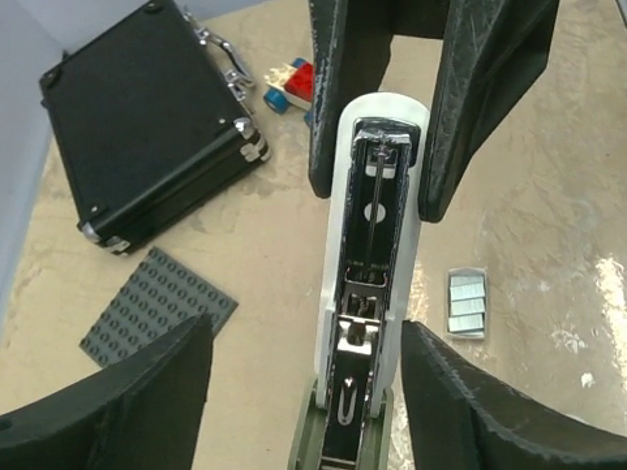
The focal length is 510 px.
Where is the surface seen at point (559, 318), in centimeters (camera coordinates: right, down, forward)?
(19.0, 6.4, 38.1)

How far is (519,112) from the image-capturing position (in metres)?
0.47

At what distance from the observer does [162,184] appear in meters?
0.51

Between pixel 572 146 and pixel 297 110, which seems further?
pixel 297 110

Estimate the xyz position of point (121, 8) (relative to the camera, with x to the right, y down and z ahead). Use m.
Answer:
(-0.276, -0.327, 0.750)

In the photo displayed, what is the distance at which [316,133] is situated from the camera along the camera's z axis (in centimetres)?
15.5

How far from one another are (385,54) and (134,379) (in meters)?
0.14

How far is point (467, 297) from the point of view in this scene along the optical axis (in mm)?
402

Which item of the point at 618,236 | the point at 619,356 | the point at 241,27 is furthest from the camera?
the point at 241,27

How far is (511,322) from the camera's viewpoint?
39.2 cm

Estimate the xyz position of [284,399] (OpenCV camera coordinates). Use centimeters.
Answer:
(-2.4, 14.0, 42.9)

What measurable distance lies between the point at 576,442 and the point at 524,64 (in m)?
0.14

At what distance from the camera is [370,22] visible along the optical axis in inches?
6.38

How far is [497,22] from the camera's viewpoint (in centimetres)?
12.8

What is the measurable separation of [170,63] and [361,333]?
527mm

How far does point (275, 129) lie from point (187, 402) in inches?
18.89

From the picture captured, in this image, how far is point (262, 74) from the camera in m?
0.62

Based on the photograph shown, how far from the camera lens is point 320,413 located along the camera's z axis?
164 mm

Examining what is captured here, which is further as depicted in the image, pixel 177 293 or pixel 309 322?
pixel 177 293

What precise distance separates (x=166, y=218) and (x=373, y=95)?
1.428 feet

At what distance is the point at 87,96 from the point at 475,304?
504 mm

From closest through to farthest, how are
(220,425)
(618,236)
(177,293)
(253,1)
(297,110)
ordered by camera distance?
(618,236), (220,425), (177,293), (297,110), (253,1)

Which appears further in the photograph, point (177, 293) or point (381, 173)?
point (177, 293)
